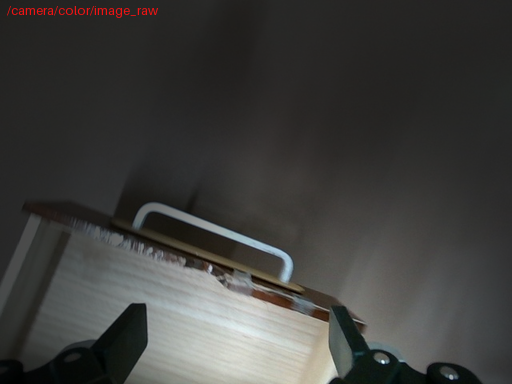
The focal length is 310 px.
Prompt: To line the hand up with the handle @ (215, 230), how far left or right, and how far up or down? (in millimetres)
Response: Left: 33 mm; up: 13 mm.

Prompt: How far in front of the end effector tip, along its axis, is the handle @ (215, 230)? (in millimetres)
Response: 153 mm.

